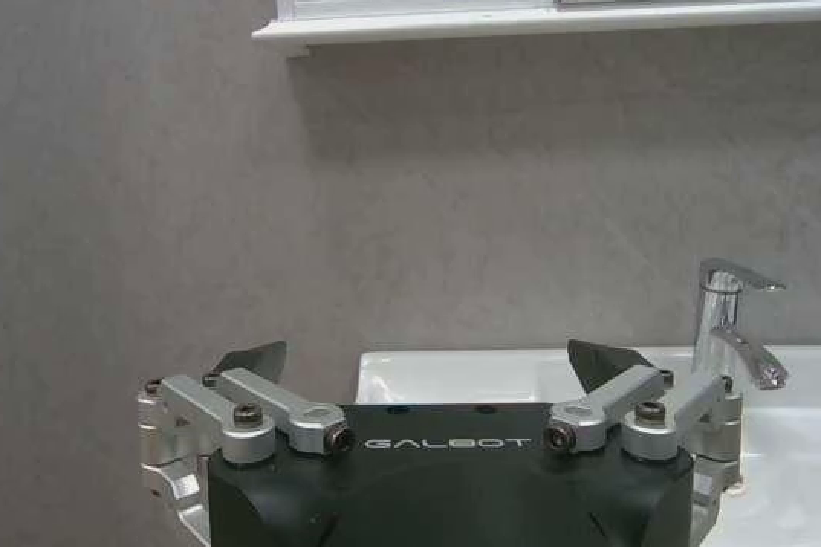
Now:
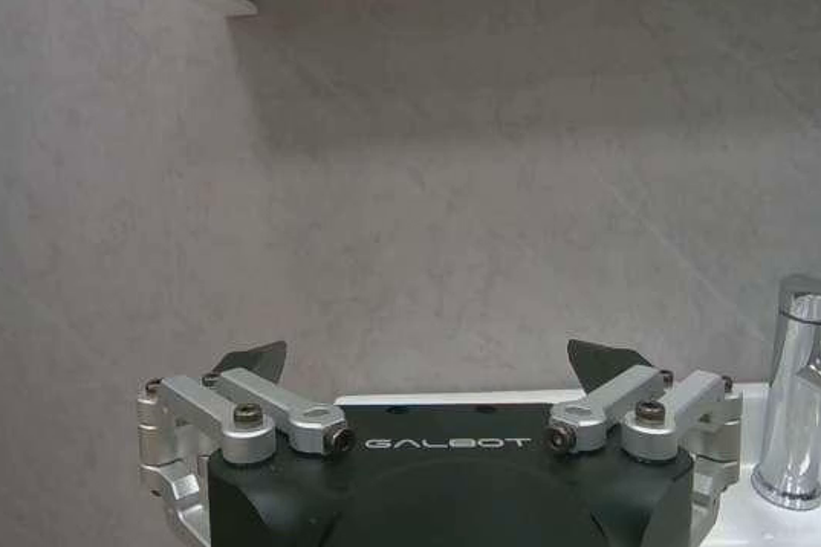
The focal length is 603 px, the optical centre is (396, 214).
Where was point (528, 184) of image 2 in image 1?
[508, 184]
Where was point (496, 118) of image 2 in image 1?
[486, 139]
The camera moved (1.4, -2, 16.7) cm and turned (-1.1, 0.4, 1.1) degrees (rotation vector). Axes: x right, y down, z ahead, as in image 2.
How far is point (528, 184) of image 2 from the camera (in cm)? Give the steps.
Match in image 1: (508, 184)
Lens distortion: small
With the camera's turn undone = (508, 184) rotated by (1.1, -0.4, -1.1) degrees = (503, 170)
Disparity in x = 503 - 528 = -25 px
Pixels from centre = 503 - 396 = 107 px
Depth = (focal length · move right - pixels from centre · move ahead) / disparity = (603 · 1.4 - 107 · 16.7) / (-25) = (844.2 - 1786.9) / (-25) = -942.7 / (-25) = 37.7 cm
